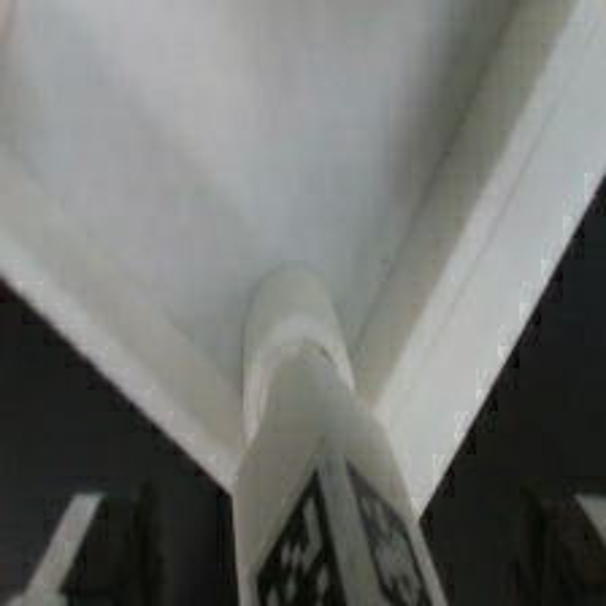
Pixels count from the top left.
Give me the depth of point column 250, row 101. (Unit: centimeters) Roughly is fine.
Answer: 13 cm or so.
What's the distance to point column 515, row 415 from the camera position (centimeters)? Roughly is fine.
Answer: It's 17 cm away.
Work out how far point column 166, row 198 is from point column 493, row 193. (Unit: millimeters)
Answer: 97 mm
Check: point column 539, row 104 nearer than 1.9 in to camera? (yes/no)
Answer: No.
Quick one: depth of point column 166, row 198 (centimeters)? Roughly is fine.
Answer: Approximately 13 cm.
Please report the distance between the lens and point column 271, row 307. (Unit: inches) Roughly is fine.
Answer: Roughly 5 in from the viewpoint.
